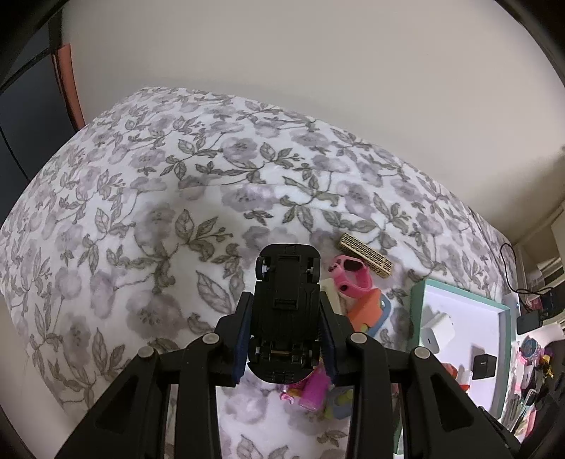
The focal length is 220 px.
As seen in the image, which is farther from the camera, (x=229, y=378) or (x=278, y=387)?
(x=278, y=387)

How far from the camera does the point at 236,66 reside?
397 millimetres

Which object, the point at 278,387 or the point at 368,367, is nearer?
the point at 368,367

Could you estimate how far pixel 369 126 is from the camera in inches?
16.22

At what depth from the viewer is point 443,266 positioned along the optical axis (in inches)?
11.25

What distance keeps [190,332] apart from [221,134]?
34.1 cm

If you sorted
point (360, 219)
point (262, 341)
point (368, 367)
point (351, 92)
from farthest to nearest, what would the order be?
point (351, 92), point (360, 219), point (262, 341), point (368, 367)

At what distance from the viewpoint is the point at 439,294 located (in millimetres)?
259

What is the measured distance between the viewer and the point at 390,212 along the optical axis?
1.070ft

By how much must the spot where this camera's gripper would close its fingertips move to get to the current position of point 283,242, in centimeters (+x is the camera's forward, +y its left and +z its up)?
(14.0, -0.2, 3.5)

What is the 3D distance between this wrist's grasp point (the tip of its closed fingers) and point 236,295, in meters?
0.113

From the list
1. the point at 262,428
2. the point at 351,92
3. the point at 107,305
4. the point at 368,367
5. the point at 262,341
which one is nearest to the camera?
the point at 368,367

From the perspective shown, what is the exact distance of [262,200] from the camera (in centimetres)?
29.7

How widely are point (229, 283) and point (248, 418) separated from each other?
0.153 meters

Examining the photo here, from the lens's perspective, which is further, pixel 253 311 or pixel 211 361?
pixel 253 311

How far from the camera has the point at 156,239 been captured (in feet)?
0.803

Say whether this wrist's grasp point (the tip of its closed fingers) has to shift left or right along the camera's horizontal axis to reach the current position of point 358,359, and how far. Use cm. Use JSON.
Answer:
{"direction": "right", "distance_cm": 2.9}

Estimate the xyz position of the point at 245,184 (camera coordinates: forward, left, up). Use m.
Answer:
(0.297, 0.050, 0.083)

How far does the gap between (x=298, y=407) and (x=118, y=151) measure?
1.686ft

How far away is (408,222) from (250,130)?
33.5 centimetres

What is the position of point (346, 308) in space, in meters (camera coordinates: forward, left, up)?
(0.240, -0.076, -0.077)

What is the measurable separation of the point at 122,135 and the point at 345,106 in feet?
1.651

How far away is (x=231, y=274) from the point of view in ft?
0.792

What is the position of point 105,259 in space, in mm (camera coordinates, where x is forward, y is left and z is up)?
(218, 233, -22)

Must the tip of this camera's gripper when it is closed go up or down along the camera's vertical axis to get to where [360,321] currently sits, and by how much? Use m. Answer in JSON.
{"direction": "down", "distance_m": 0.050}

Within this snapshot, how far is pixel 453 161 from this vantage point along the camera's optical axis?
0.373 metres

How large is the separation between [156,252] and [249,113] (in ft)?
1.173
